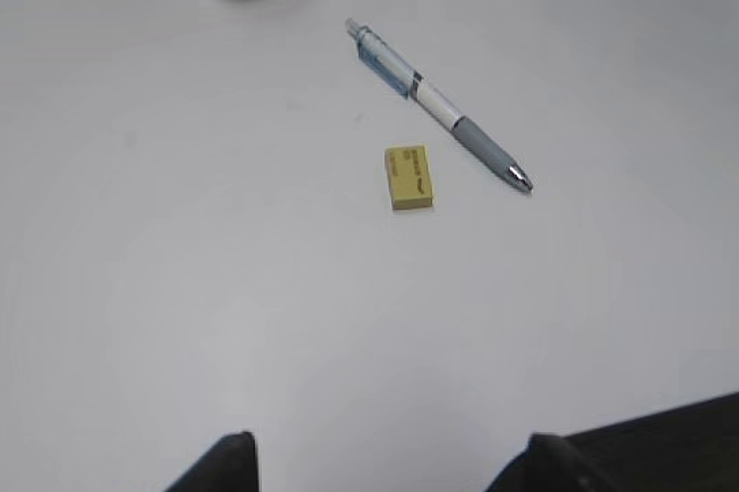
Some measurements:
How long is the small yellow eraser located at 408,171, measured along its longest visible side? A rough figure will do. approximately 3 centimeters
